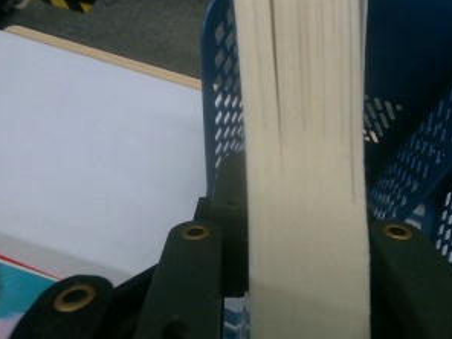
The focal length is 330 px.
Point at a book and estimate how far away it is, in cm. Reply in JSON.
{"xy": [318, 245], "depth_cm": 6.8}
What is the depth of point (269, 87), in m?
0.069
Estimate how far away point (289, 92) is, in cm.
6.9
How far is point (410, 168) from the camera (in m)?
0.280
